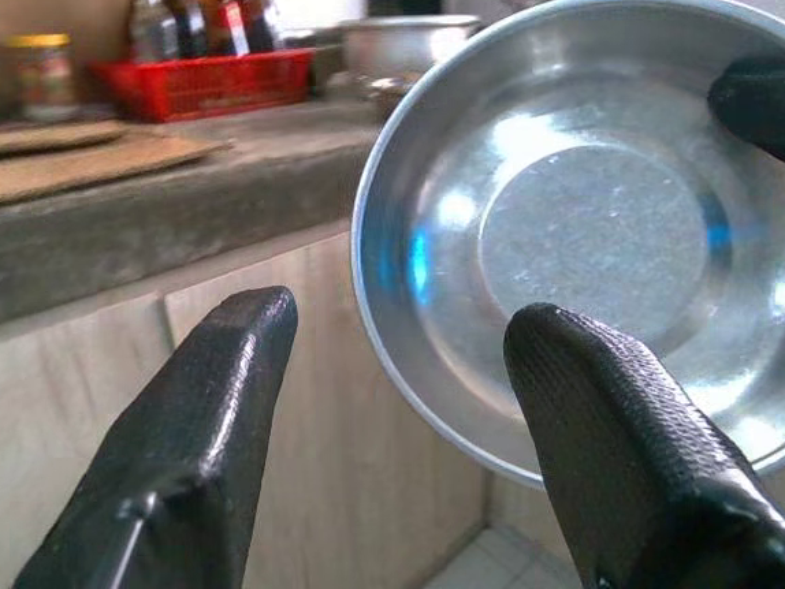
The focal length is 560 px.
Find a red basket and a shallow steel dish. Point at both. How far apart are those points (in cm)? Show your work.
Red basket: pixel (166, 90), depth: about 77.0 cm
Shallow steel dish: pixel (555, 166), depth: about 19.6 cm
Difference in the image plane: about 39.6 cm
Depth difference = 77.0 - 19.6 = 57.4 cm
Total distance = sqrt(difference in the image plane^2 + depth difference^2) = sqrt(39.6^2 + 57.4^2) = 69.7 cm
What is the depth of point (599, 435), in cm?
6.9
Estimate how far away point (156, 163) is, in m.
0.479
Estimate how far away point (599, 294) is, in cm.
19.1
